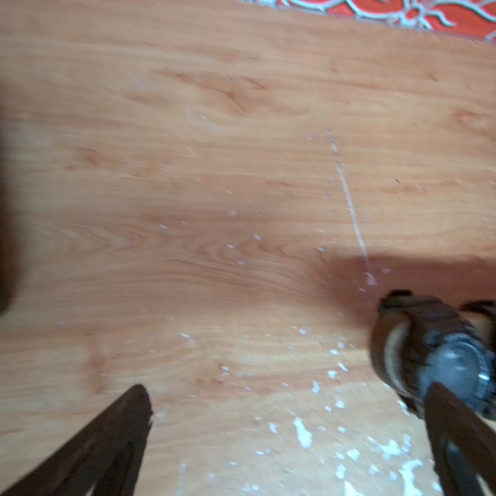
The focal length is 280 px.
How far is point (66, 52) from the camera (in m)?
0.299
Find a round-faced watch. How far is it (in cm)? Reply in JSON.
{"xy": [426, 346], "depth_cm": 15.9}
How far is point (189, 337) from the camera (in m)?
0.230
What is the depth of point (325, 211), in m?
0.293
